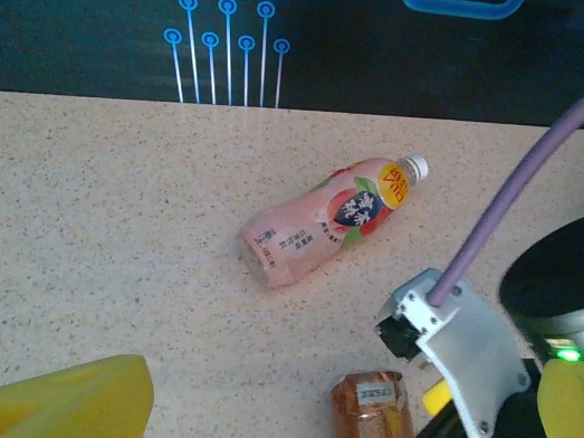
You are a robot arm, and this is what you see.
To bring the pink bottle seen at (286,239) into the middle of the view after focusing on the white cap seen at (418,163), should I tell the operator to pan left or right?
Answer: left
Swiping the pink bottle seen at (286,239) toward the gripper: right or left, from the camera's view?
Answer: right
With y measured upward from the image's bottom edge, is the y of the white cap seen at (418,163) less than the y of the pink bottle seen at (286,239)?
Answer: no
